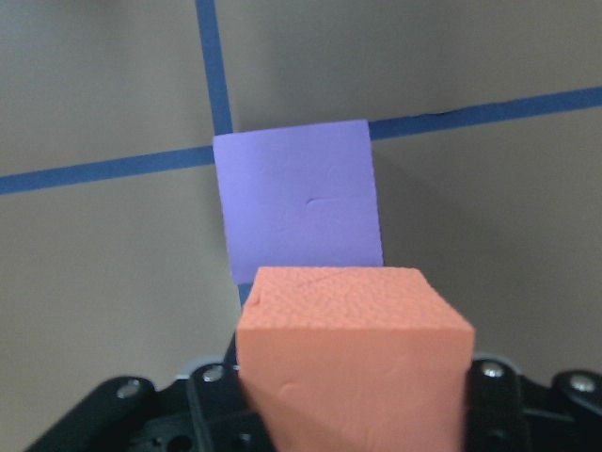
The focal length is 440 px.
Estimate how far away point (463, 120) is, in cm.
22.7
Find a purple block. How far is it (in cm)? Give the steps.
Position in the image: (298, 199)
Opposite edges: (223, 220), (376, 199)
Size in the image = √((376 - 223)² + (220 - 199)²) = 154 px
True size ≈ 6.0 cm
Depth = focal length × true size / size in the image = 440 × 6.0 / 154 = 17.1 cm
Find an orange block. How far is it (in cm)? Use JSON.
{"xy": [353, 367], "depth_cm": 10.9}
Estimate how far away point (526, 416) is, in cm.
9.5
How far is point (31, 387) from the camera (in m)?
0.250
